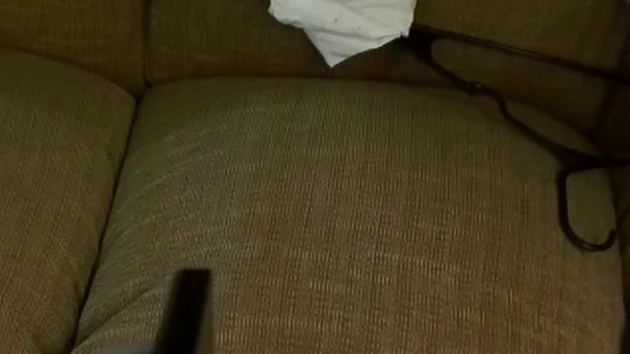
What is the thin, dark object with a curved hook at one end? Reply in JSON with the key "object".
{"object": "clothes hanger"}
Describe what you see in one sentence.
A dark clothes hanger and a piece of white paper or cloth lie at the back of a brownish woven-fabric sofa, with part of a dark gripper visible at the bottom of the view.
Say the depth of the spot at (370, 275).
0.644 meters
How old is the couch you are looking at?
Can't tell from the photo.
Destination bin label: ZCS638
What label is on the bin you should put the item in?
ZCS638
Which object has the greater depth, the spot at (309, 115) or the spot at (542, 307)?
the spot at (309, 115)
